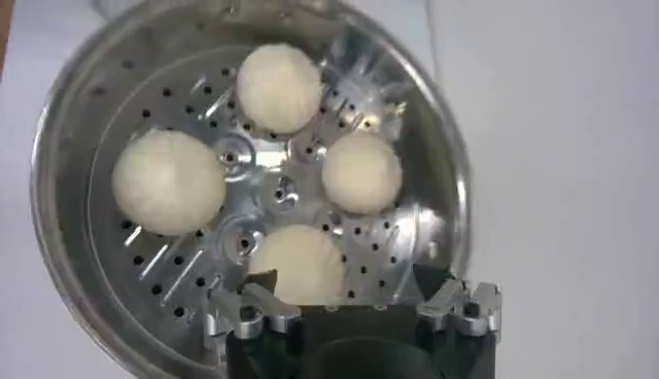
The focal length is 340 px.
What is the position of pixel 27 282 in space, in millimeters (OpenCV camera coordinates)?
(-307, 86, 338)

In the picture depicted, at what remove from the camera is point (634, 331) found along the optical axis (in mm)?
534

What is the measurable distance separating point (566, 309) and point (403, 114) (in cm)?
41.9

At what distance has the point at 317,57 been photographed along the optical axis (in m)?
0.32

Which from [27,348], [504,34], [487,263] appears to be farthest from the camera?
[504,34]

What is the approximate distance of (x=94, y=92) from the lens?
0.21 m

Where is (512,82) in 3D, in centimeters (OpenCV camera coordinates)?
(28.5, -18.0, 54.0)

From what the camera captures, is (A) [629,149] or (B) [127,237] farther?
(A) [629,149]

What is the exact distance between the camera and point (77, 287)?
6.76 inches

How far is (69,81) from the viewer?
18.6 cm

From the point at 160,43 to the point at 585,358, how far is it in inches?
25.66

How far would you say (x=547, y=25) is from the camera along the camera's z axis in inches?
24.28

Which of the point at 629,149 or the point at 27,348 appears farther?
the point at 629,149

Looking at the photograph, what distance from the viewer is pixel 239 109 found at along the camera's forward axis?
0.30 meters

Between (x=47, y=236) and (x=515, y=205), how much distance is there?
533 millimetres

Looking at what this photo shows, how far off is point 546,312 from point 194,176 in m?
0.51

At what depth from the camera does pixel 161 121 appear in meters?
0.27

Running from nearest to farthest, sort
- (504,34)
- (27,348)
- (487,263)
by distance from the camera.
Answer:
1. (27,348)
2. (487,263)
3. (504,34)

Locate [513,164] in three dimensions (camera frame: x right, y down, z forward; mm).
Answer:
(273, -48, 515)

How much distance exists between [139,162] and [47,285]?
0.24 m

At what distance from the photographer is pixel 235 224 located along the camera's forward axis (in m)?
0.28

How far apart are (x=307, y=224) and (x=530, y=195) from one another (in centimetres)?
39.5

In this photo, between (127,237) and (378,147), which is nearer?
(127,237)
